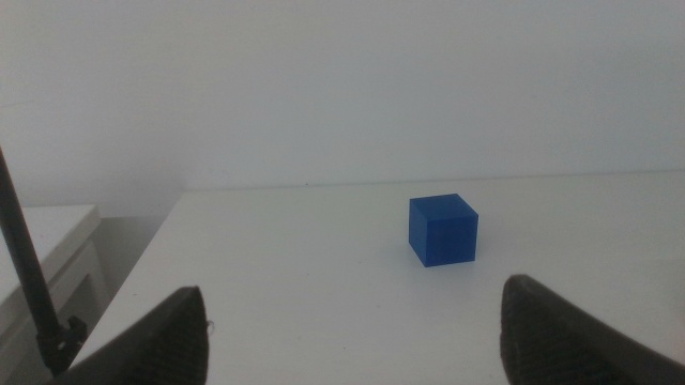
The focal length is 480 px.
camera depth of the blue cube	44.4 centimetres
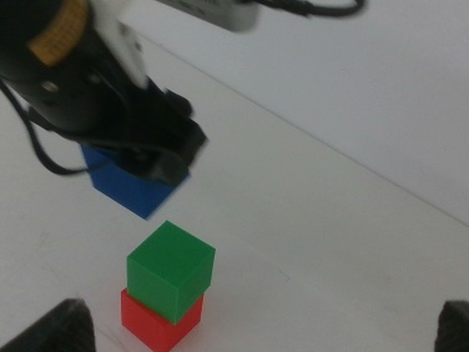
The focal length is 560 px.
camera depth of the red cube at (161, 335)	47.1 centimetres
